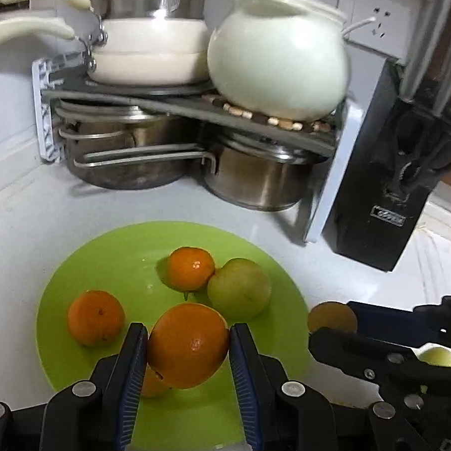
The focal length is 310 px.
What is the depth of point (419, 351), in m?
0.235
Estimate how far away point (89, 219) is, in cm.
34.4
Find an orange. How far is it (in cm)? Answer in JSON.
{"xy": [188, 345], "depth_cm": 10.8}
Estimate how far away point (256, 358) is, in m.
0.095
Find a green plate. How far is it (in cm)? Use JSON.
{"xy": [100, 264], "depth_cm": 27.4}
